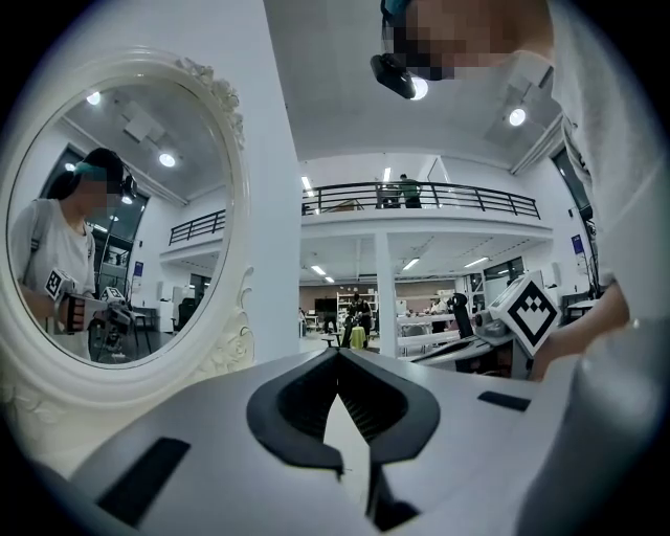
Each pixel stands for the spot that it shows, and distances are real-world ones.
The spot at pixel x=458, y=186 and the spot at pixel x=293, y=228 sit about 392.7 centimetres from each other.
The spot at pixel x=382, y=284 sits 262.7 centimetres from the camera.
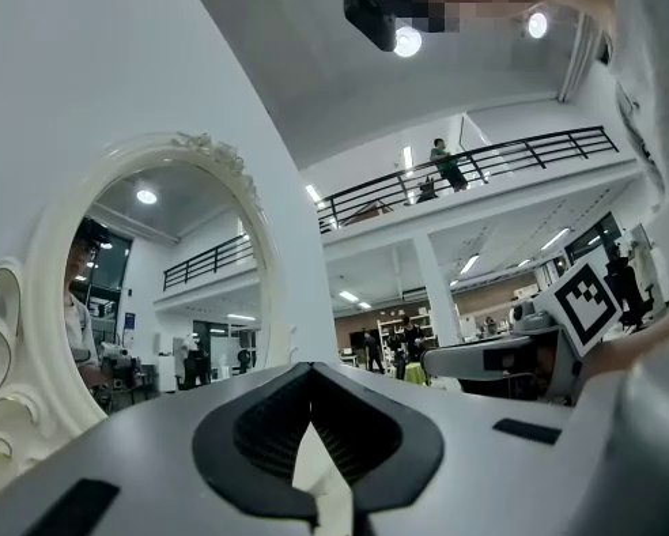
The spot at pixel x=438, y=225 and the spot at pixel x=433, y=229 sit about 10.0 centimetres from each other.
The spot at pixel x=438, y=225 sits 274.7 centimetres from the camera.
